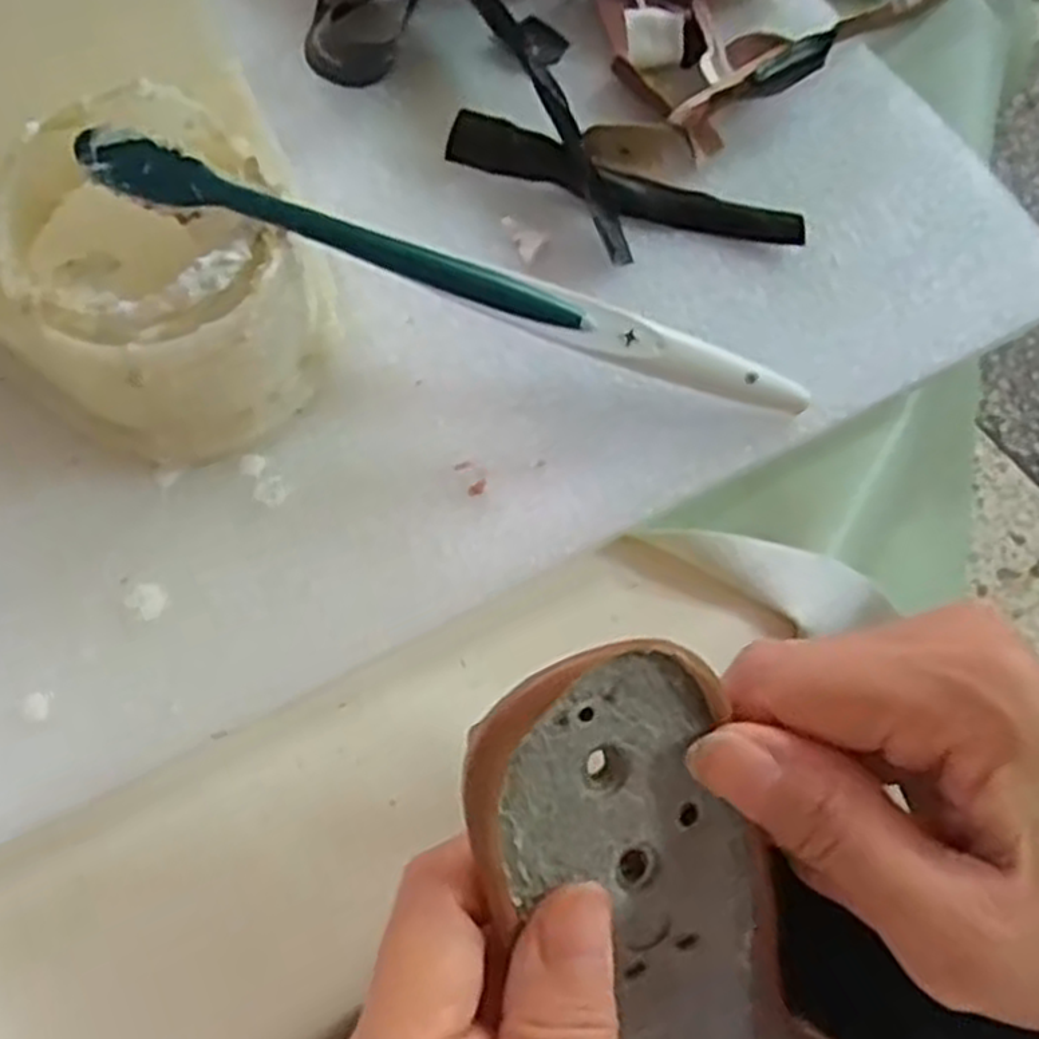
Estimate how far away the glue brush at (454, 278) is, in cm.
24.3
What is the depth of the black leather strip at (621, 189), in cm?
29.2
